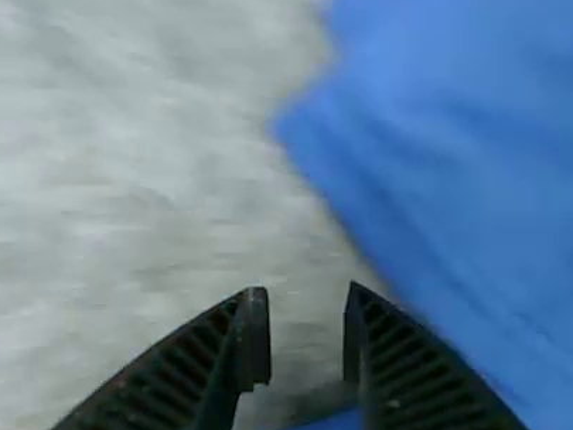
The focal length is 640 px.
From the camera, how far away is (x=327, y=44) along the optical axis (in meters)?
0.18

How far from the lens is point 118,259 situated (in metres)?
0.19

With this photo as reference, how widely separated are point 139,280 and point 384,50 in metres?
0.10

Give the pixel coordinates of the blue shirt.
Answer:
(536, 154)

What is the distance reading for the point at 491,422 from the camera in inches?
3.53

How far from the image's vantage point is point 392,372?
10.1cm

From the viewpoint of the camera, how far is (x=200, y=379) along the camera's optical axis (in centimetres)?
10.5

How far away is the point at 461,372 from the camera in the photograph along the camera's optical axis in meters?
0.10

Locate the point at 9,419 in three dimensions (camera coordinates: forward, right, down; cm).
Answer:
(19.7, -8.4, 6.2)

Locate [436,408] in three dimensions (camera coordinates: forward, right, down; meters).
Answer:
(0.092, 0.021, 0.028)

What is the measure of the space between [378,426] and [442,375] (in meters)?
0.02

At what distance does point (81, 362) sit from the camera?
19.6 centimetres

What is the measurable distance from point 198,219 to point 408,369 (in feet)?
0.33

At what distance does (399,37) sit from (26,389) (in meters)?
0.15

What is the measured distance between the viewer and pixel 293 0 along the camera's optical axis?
0.18m
